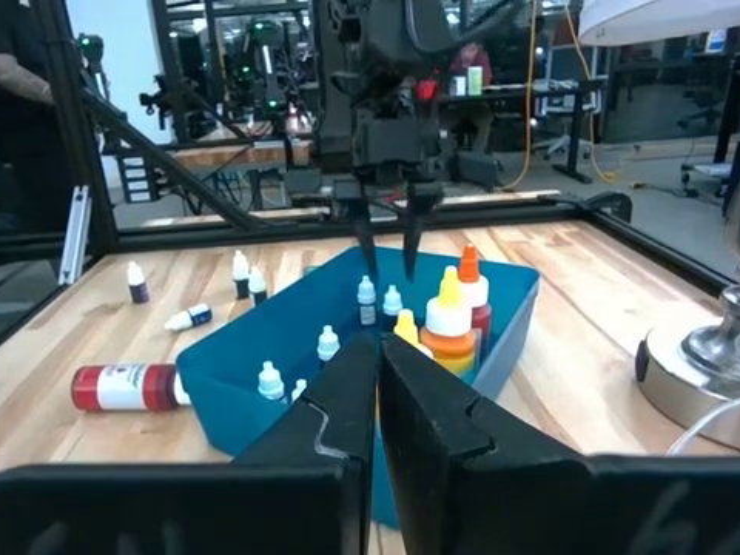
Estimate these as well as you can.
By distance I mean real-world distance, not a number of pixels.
The estimated distance from the point at (x=261, y=164) to the point at (x=560, y=145) is 3.15 m.
The point at (x=261, y=164) and the point at (x=699, y=233) differ in depth, and the closer of them is the point at (x=261, y=164).
From the lens, the point at (x=560, y=145) is about 4.10 m away.
